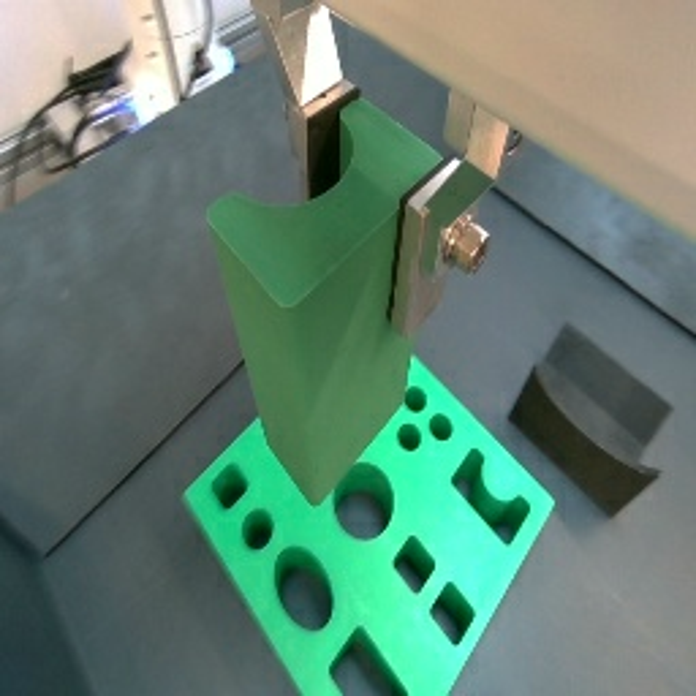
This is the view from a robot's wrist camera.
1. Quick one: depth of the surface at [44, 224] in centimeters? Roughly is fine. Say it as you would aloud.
Forty-two centimetres.
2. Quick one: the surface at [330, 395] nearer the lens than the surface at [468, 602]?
Yes.
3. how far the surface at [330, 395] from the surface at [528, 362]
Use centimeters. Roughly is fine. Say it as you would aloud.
Forty-two centimetres.
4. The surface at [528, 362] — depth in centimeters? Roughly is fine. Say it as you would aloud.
Forty-nine centimetres.
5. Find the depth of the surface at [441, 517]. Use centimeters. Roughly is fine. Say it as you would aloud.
Thirty-six centimetres.
